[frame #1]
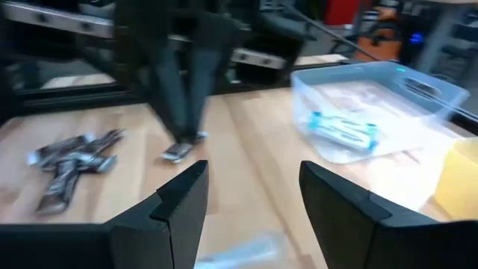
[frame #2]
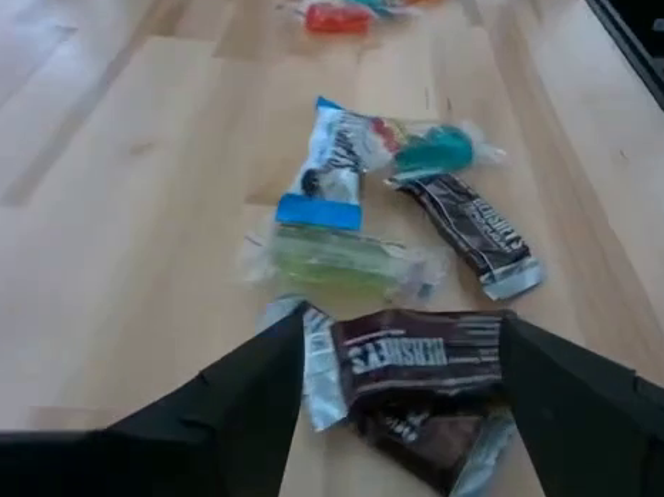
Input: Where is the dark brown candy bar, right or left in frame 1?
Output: Left
